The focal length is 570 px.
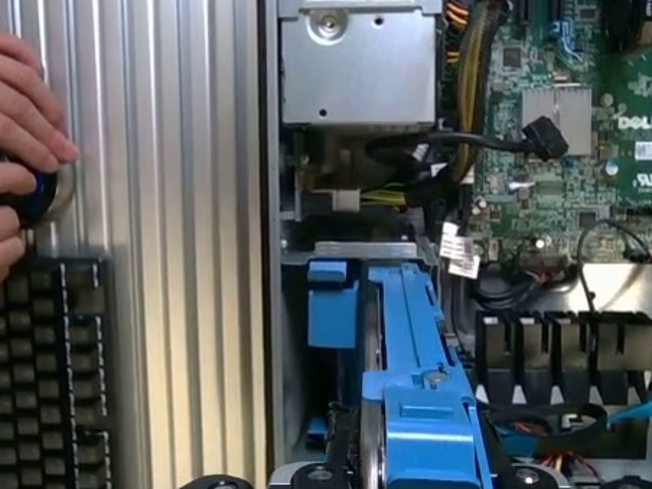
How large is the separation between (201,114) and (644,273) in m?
0.333

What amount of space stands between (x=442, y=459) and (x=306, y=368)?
0.214 m

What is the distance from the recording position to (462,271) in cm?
32.3

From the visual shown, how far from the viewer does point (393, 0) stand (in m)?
0.221

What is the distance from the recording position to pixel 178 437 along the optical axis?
44.7cm

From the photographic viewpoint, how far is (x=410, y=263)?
0.249m

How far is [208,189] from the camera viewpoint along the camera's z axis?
0.417 metres

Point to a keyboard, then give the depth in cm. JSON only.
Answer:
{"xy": [28, 398], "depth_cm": 41.9}

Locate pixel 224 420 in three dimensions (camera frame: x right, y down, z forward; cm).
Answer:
(-7.6, 13.3, 44.1)

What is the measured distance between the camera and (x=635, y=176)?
35.9 cm

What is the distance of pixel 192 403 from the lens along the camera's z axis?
1.450 ft

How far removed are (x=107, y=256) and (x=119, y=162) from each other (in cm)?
7.0

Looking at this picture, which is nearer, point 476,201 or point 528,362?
point 528,362

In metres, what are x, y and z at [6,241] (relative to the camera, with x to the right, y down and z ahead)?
(-0.198, -0.002, 0.363)

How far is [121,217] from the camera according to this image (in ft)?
1.406

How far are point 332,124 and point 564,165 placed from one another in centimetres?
20.2

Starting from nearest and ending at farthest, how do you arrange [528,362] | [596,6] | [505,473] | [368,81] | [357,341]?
[505,473] < [368,81] < [357,341] < [528,362] < [596,6]

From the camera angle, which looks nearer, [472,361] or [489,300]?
[472,361]
